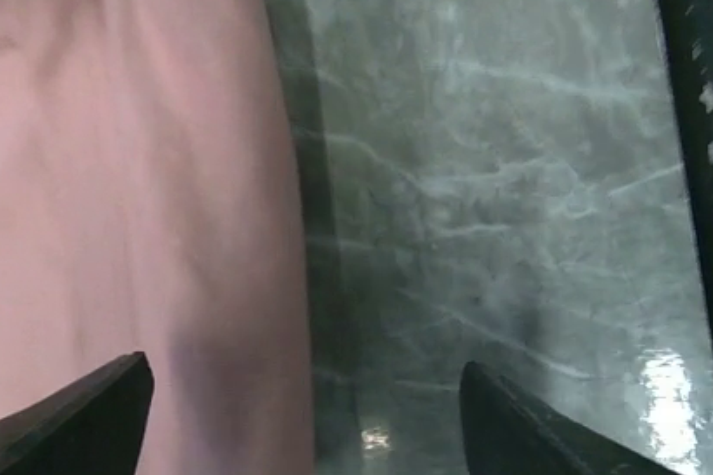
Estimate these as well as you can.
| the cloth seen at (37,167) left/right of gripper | left |
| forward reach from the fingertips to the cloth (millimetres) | 80 |
